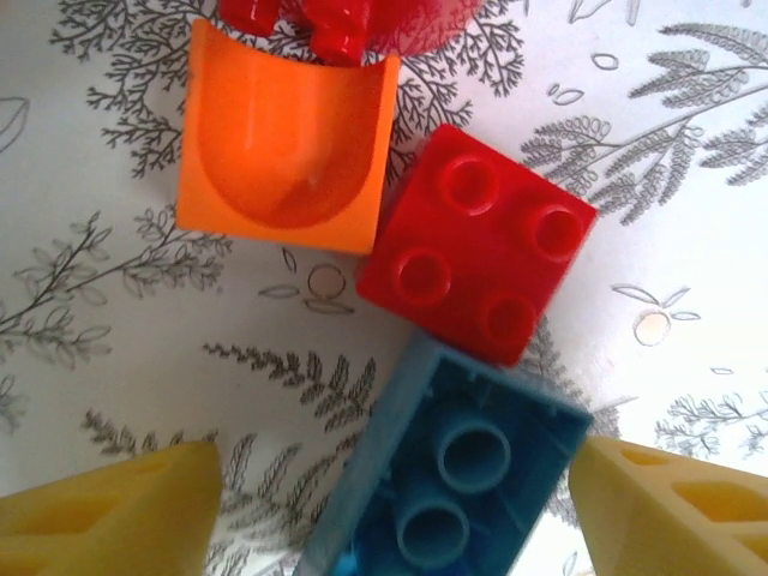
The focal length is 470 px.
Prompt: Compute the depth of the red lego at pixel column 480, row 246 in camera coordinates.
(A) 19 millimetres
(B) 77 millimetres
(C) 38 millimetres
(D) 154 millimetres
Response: B

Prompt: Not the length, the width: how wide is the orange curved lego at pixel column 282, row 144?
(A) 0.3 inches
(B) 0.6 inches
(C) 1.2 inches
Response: C

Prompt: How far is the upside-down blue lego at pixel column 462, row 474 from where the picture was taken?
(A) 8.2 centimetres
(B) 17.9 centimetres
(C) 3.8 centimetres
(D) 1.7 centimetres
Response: A

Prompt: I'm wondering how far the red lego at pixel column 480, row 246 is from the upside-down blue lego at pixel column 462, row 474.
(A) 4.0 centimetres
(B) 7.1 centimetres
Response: A

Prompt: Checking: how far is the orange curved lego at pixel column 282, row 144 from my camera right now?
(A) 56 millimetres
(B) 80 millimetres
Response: B

